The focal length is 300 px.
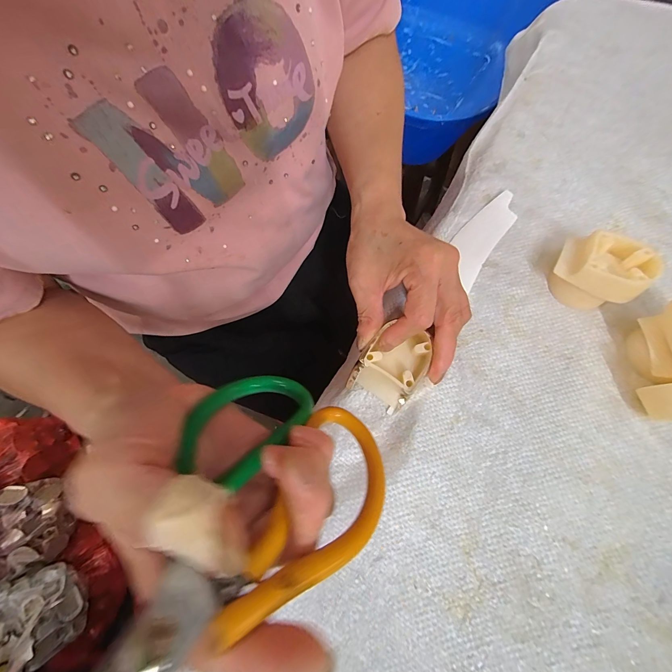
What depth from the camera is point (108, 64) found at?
0.462ft

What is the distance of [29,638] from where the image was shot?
559 mm

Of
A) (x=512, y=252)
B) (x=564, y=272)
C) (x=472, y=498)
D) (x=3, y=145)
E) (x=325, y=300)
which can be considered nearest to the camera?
(x=3, y=145)

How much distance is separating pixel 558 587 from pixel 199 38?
38.1 cm

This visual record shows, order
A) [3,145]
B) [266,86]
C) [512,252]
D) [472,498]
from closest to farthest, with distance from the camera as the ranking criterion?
[3,145]
[266,86]
[472,498]
[512,252]

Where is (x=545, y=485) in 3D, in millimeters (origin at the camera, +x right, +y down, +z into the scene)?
(146, 104, 211)

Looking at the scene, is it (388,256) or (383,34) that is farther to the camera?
(383,34)

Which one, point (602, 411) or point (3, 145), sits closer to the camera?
point (3, 145)

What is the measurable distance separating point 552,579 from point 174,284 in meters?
0.35

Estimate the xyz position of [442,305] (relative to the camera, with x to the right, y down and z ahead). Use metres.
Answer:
(0.073, -0.021, 0.207)

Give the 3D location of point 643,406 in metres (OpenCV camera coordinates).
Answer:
(0.229, 0.053, 0.224)

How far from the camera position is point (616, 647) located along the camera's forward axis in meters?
0.18

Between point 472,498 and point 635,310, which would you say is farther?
point 635,310

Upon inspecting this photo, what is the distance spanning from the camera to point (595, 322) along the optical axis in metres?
0.25

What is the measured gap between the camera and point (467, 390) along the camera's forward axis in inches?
9.15

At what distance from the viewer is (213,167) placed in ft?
0.62

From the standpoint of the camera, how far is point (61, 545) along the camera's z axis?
27.56 inches

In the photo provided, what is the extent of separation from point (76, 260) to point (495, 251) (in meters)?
0.32

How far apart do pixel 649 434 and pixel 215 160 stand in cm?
36.2

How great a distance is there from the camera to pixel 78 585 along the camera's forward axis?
0.65m

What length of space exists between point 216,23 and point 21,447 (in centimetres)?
103.6

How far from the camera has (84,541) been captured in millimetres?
754

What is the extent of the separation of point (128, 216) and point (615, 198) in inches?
15.71
